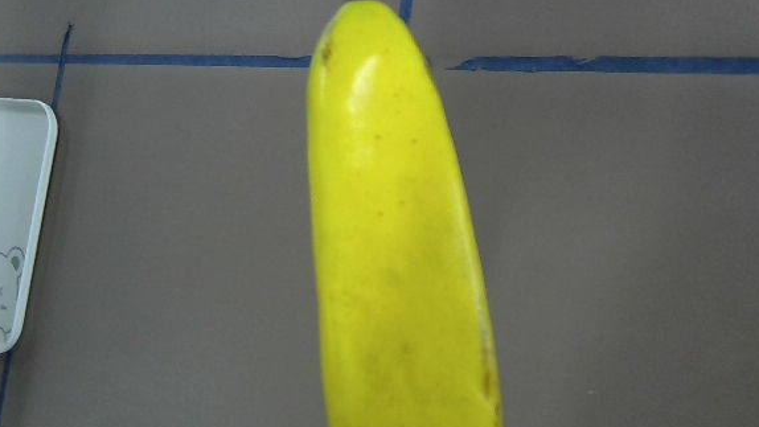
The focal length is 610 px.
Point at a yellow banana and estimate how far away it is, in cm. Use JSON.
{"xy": [407, 343], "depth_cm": 11.9}
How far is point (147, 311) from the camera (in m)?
0.548
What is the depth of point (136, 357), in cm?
54.8
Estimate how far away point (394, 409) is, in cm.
11.8
